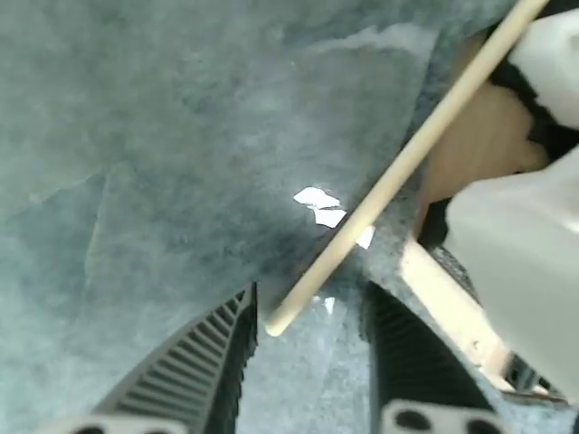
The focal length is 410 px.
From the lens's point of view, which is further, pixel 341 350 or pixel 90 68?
pixel 341 350

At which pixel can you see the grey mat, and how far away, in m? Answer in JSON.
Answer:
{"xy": [164, 153], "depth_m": 0.109}

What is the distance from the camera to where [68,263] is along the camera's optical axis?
11.5 centimetres

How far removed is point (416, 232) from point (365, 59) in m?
0.054

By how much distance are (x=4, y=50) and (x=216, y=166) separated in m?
0.056

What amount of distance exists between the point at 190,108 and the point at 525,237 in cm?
8.2

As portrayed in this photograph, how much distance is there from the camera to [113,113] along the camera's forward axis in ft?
0.339

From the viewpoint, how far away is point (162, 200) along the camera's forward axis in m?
0.113

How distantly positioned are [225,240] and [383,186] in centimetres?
4.9

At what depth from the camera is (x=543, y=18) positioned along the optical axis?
0.108m

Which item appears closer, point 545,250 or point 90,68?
point 545,250

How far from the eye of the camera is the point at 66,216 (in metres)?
0.110

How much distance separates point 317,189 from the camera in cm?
11.9

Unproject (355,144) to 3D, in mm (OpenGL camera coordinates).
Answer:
(19, 21, -117)

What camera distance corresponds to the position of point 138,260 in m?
0.118

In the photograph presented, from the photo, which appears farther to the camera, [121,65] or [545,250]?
[121,65]

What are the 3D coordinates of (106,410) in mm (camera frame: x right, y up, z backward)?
(-34, -36, -77)

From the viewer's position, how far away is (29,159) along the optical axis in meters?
0.104
